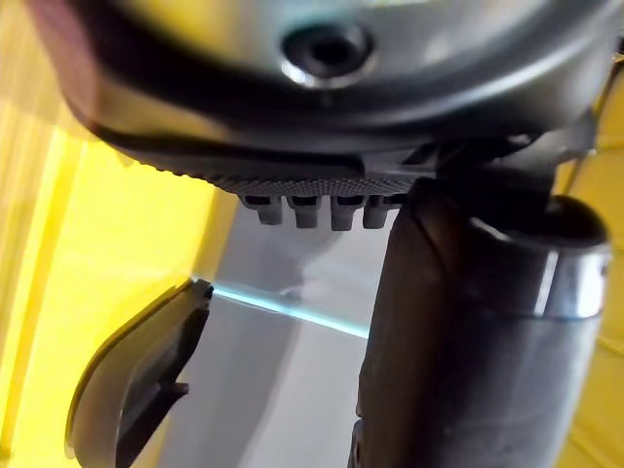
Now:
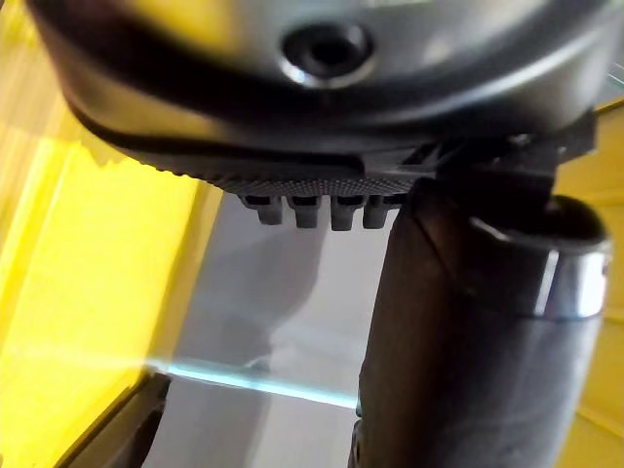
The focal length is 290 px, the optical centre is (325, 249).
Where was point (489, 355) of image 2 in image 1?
on the gripper
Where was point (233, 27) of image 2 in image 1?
moved
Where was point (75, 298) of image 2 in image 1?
hidden
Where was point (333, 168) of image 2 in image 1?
on the gripper
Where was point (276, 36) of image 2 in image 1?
moved
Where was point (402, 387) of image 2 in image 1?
on the gripper
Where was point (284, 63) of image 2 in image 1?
moved
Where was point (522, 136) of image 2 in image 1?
on the gripper
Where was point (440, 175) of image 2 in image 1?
on the gripper
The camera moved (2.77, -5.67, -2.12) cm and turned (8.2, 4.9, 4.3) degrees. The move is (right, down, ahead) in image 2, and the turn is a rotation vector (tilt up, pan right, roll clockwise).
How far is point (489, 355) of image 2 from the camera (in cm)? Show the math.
In image 1: it moves with the camera, so can't triangulate
Estimated depth ≈ 4.7 cm
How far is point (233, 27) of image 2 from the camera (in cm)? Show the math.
In image 1: it moved, so can't triangulate
Estimated depth ≈ 3.9 cm
